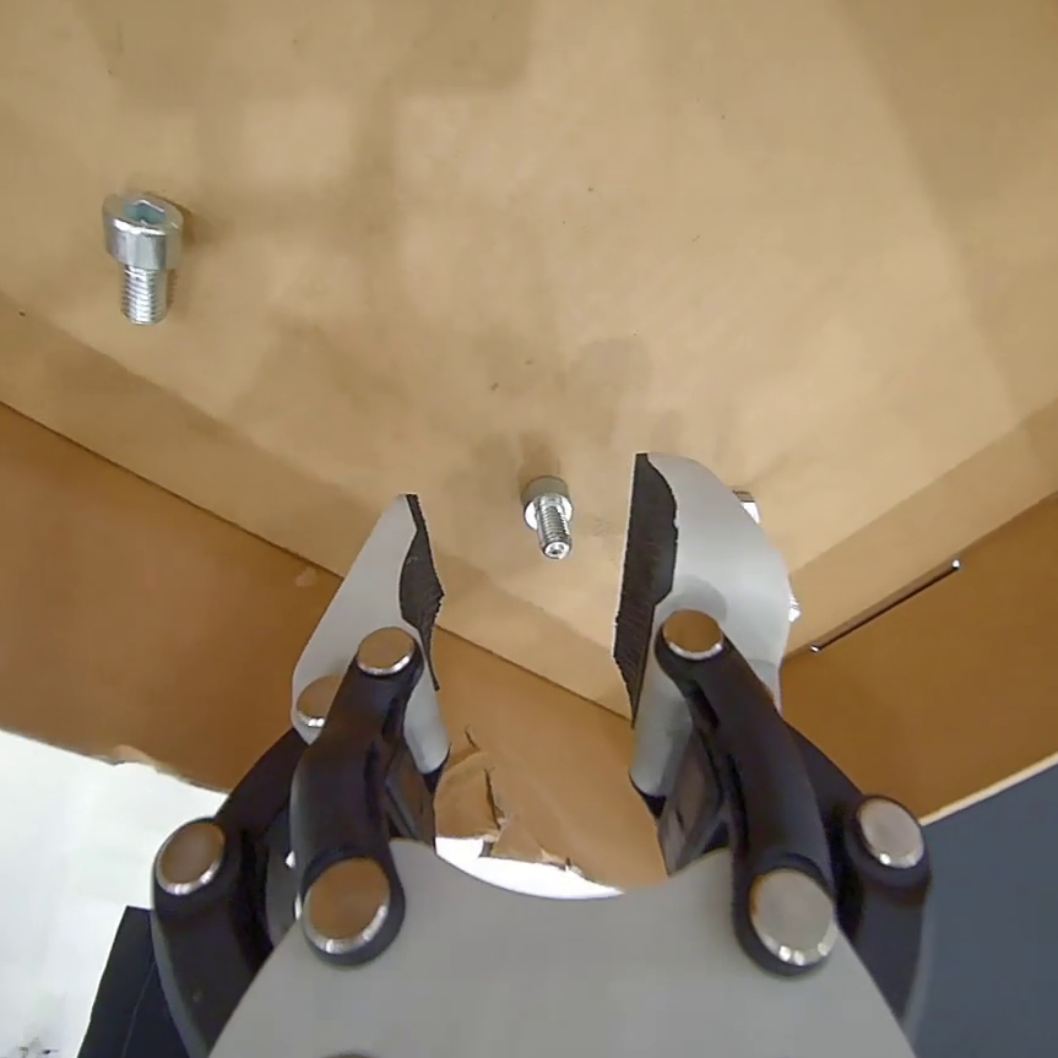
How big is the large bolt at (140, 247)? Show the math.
True size ≈ 2.3 cm
Opposite edges: (135, 324), (145, 194)
Size in the image = √((145 - 135)² + (324 - 194)²) = 130 px
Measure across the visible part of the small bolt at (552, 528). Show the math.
True size ≈ 2.1 cm
Opposite edges: (537, 479), (562, 558)
Size in the image = √((562 - 537)² + (558 - 479)²) = 83 px
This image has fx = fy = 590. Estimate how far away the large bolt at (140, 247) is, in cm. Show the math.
Distance from the camera = focal length · true size / size in the image = 590 · 2.3 / 130 = 10.4 cm
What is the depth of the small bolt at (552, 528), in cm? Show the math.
Distance from the camera = focal length · true size / size in the image = 590 · 2.1 / 83 = 14.9 cm
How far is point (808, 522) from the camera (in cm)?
17.5
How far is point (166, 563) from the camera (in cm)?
12.7
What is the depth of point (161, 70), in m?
0.089
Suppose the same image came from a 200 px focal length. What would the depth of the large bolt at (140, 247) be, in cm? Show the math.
Distance from the camera = focal length · true size / size in the image = 200 · 2.3 / 130 = 3.5 cm
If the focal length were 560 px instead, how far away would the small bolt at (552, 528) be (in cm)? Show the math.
Distance from the camera = focal length · true size / size in the image = 560 · 2.1 / 83 = 14.2 cm
